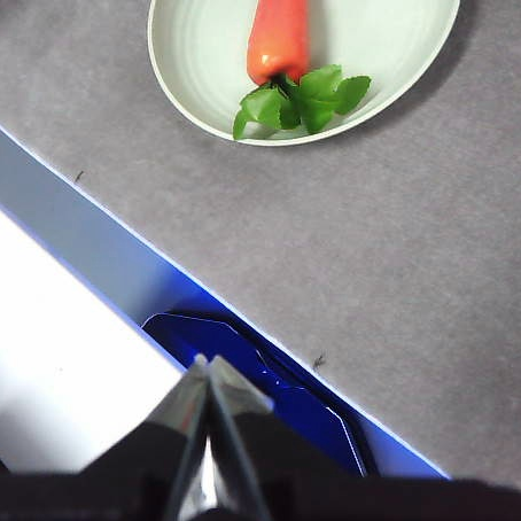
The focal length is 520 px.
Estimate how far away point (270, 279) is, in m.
0.325
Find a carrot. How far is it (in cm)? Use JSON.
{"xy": [278, 51], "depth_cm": 30.9}
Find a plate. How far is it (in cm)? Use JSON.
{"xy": [388, 40], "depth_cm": 32.9}
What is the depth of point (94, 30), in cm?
40.6
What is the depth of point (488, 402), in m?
0.276
